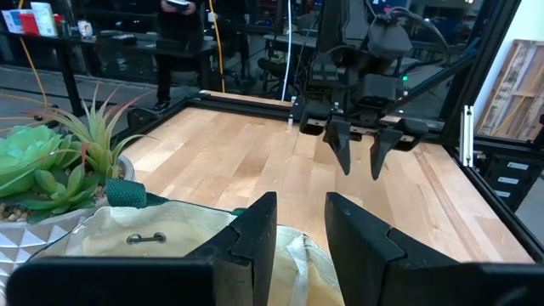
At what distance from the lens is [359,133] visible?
1.457 ft

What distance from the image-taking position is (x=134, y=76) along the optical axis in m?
3.395

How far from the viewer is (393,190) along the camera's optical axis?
20.48 inches

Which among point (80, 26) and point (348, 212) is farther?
point (80, 26)

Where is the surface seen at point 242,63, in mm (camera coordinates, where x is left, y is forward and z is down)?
(373, 3229, -1089)

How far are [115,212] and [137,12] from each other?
12.630ft

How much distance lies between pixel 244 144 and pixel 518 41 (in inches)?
130.58

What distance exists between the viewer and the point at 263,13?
118.82 inches

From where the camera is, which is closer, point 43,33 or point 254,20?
point 43,33

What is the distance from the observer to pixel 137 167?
50.8 cm

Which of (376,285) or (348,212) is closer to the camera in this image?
(376,285)

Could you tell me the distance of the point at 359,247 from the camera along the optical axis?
73mm

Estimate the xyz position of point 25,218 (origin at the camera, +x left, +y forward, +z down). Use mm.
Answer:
(196, 215, 50)

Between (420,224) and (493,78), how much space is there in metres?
3.306

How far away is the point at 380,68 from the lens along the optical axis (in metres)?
0.416

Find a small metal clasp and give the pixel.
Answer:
[146, 240]

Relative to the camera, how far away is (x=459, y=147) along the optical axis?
0.713 meters

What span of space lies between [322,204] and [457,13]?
345.9cm
